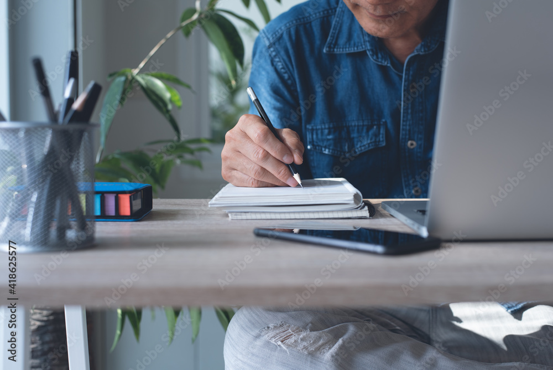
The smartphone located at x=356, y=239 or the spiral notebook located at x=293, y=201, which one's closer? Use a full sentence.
Between the spiral notebook located at x=293, y=201 and the smartphone located at x=356, y=239, the lens is nearest to the smartphone.
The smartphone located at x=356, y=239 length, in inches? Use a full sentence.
The longest visible dimension of the smartphone located at x=356, y=239 is 6.7 inches.
